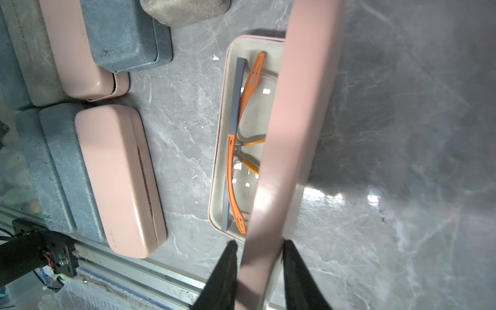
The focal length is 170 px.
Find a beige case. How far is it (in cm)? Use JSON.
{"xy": [109, 126], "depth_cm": 17.8}
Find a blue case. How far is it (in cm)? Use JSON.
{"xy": [130, 40], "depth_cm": 14.2}
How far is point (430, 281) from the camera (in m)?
0.13
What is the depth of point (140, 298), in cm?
27.1
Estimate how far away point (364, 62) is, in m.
0.12
